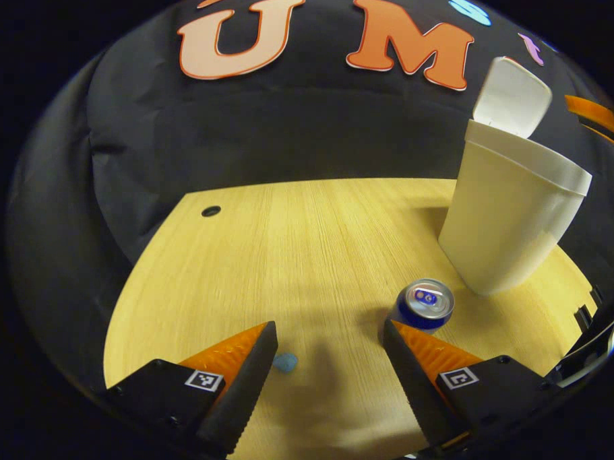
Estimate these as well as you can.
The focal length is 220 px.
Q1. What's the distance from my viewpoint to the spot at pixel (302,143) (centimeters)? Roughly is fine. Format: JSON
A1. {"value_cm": 50}

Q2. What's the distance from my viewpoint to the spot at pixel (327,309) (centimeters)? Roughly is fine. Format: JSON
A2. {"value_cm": 28}

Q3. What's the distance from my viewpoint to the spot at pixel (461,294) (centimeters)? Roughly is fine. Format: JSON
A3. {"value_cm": 28}

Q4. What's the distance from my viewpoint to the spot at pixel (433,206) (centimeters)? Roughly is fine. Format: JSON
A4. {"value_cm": 49}

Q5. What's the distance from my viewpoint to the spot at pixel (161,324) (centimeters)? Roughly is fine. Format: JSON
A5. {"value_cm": 25}

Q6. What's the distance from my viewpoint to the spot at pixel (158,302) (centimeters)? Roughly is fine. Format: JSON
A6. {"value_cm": 29}

